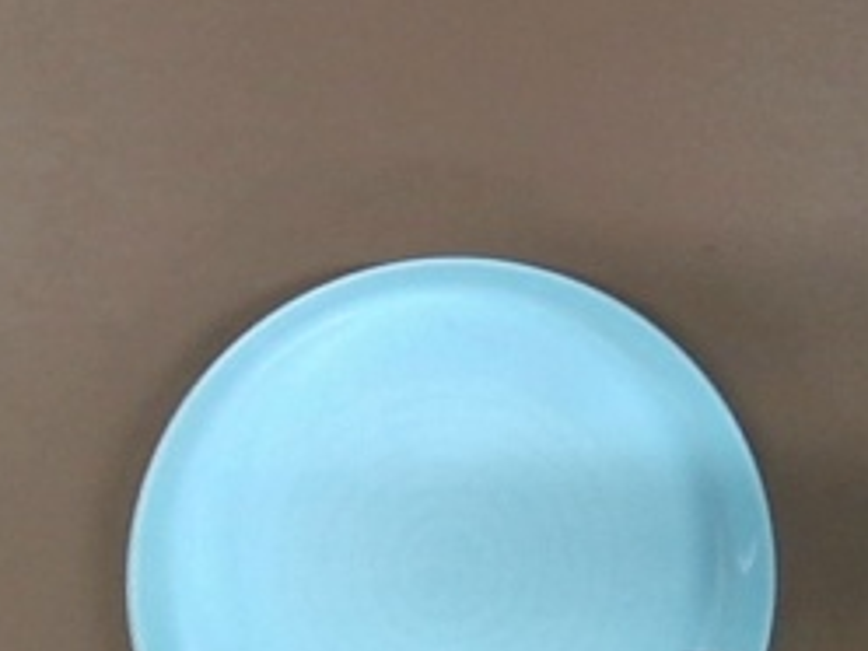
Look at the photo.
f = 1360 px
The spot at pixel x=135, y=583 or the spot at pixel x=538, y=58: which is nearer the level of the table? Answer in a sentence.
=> Of the spot at pixel x=135, y=583 and the spot at pixel x=538, y=58, the spot at pixel x=538, y=58 is lower.
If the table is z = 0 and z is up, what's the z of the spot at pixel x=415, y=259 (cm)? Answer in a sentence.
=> The spot at pixel x=415, y=259 is 1.8 cm above the table.
